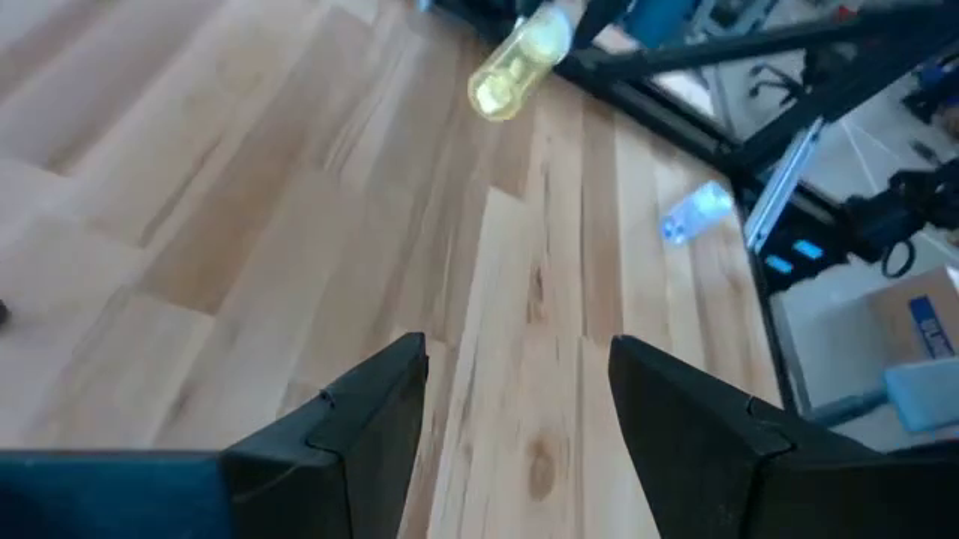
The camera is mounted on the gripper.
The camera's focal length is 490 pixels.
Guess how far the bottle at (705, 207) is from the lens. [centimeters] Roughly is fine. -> 43
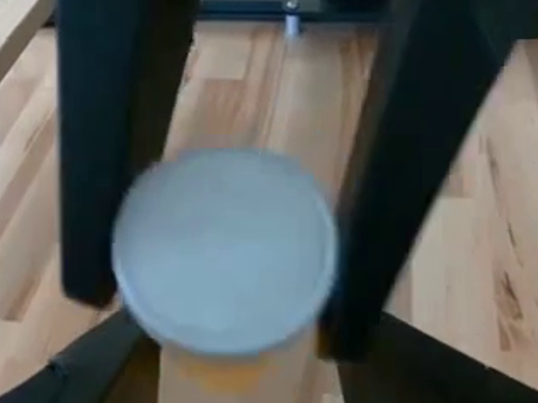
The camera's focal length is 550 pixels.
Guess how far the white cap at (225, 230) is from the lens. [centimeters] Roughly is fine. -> 7
